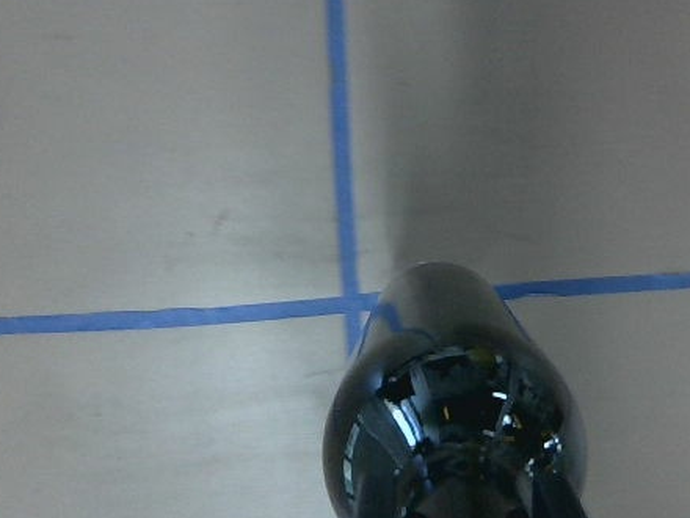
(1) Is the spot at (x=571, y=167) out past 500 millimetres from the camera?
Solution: No
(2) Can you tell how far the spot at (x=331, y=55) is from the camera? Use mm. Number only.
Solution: 393
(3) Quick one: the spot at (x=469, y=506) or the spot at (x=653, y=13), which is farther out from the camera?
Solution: spot at (x=653, y=13)
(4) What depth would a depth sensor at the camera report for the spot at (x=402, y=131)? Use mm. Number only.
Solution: 398
